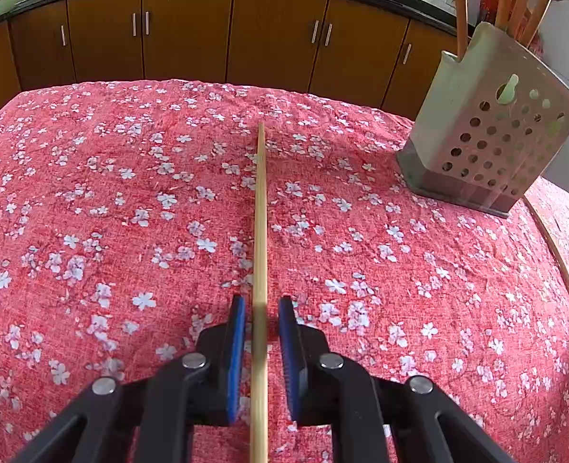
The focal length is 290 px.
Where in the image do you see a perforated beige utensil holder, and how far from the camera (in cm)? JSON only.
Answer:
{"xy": [487, 138], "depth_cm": 16.8}

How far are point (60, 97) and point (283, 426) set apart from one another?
0.354 metres

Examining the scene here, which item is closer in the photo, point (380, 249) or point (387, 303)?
point (387, 303)

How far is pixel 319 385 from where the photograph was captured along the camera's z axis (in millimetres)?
73

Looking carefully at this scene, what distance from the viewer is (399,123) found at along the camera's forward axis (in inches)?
11.32

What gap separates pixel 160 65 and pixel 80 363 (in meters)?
1.318

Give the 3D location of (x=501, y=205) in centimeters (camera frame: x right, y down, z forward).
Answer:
(20.4, -2.5, 21.8)

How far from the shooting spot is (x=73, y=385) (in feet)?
0.281

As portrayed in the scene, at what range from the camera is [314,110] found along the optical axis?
0.266 metres

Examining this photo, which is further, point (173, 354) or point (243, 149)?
point (243, 149)

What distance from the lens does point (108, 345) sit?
10.2 cm

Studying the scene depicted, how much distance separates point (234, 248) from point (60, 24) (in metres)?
1.463

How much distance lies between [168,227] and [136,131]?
10.7 centimetres

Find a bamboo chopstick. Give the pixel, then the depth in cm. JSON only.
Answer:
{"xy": [261, 219], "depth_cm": 15.8}

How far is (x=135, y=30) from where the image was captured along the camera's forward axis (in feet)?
2.937

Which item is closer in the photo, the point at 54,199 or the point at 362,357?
the point at 362,357

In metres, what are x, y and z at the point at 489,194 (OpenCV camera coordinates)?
(0.179, -0.032, 0.209)

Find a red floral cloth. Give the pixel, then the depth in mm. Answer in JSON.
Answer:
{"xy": [72, 234], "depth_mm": 132}

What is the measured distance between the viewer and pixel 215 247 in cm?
14.7

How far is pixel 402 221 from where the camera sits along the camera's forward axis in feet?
0.620
